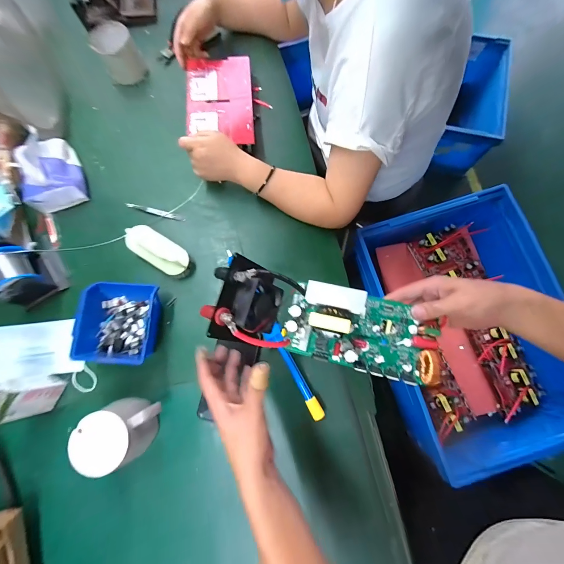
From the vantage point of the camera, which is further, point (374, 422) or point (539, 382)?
point (539, 382)

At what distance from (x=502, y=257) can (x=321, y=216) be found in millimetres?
498

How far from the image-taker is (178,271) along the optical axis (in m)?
0.51

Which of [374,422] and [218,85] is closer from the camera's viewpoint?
[374,422]

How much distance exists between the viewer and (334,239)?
0.55 meters

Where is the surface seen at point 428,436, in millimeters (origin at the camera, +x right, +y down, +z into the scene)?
(291, 305, 542)

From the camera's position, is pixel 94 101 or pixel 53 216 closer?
pixel 53 216

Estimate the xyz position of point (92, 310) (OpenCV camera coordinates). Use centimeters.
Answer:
(-32.3, 4.9, 48.3)

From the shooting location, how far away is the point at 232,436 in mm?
318

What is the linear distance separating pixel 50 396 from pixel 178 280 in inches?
11.09

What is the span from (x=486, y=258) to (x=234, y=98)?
2.350ft

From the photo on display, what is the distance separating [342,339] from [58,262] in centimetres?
54.0

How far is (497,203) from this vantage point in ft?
2.13

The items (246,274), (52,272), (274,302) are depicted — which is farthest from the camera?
(52,272)

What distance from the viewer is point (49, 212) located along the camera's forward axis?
21.88 inches

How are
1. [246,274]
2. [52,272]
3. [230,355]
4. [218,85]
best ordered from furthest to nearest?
[218,85]
[52,272]
[230,355]
[246,274]

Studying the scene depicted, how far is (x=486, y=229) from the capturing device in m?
0.69

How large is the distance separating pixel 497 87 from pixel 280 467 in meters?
1.85

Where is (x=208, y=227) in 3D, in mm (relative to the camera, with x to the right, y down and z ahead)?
(-142, -105, 547)

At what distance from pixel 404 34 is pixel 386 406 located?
2.058 feet

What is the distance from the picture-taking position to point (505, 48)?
4.423 feet

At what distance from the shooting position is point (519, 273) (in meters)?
0.65

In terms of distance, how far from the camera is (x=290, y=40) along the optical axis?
68.6cm
